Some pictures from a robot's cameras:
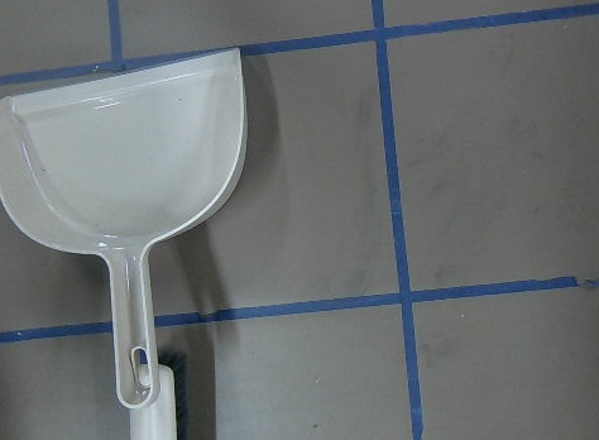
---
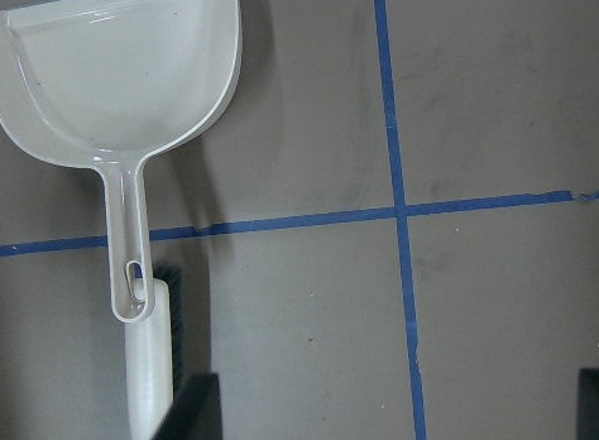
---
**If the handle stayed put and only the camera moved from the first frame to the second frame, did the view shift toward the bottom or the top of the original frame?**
the bottom

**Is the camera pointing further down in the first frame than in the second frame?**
no

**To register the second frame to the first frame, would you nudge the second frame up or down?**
down

